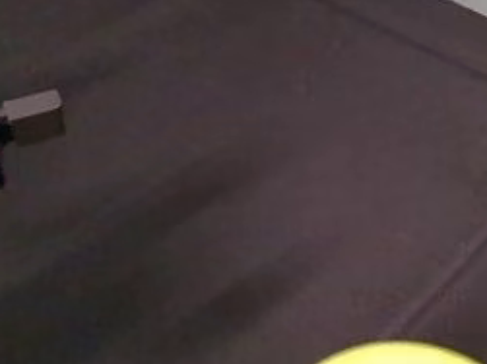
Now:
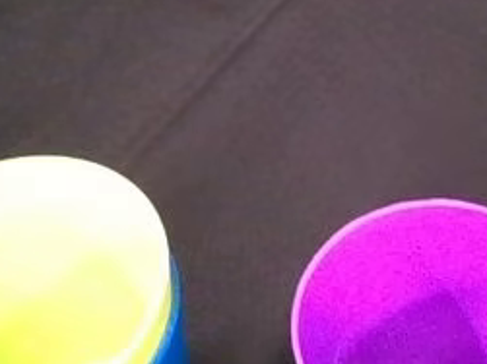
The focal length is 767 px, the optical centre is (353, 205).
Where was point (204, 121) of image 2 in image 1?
[467, 300]
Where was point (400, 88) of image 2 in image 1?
out of view
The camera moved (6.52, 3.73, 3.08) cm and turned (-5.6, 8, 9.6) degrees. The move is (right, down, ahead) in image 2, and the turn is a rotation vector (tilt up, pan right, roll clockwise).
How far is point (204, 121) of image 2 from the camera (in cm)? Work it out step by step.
In image 1: (467, 300)
Lens distortion: small
Corrected for the turn = (467, 300) rotated by (5.6, -8, -9.6) degrees = (367, 213)
Disparity in x = 367 - 204 = 163 px
Pixels from centre = 367 - 353 = 14 px
Depth = (focal length * move right - pixels from centre * move ahead) / disparity = (767 * 6.52 - 14 * 3.08) / 163 = (5000.84 - 43.12) / 163 = 4957.72 / 163 = 30.4 cm
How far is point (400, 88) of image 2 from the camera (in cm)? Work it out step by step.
In image 1: out of view, so can't triangulate
Depth by eye: about 31.8 cm
